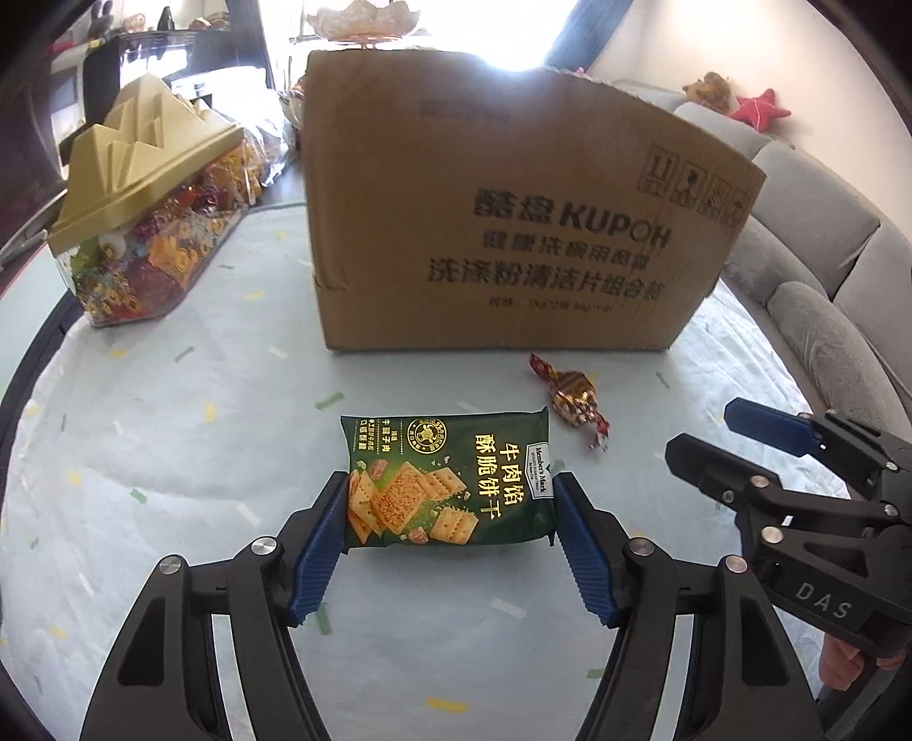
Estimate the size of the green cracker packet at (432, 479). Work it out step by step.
Real size ≈ 6.8 cm
Opposite edges: (349, 482), (550, 475)
Size in the image = √((550 - 349)² + (482 - 475)²) = 201 px
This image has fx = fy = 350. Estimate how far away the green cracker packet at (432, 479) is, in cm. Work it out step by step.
Distance = focal length · real size / size in the image = 350 · 6.8 / 201 = 11.8 cm
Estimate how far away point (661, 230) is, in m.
0.137
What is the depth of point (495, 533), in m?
0.107
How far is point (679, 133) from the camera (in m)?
0.095
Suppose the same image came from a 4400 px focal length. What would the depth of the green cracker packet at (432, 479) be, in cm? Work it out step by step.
Distance = focal length · real size / size in the image = 4400 · 6.8 / 201 = 148.9 cm
